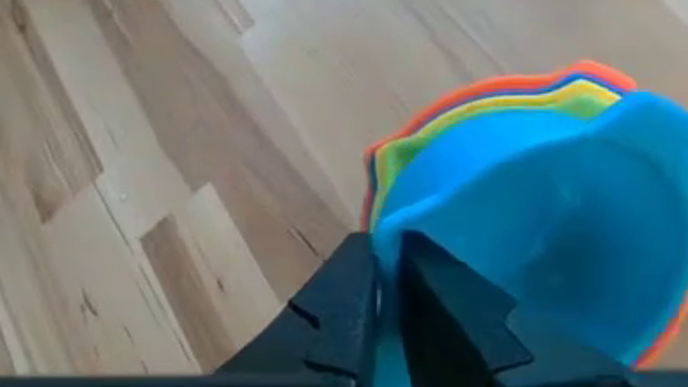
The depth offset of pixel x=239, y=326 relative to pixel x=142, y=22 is -1.7 in.
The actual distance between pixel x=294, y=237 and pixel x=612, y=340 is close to 5.2 in.
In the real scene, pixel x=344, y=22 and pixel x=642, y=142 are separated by 6.0 in, point to point.
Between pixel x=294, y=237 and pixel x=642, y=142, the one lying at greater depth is pixel x=294, y=237.
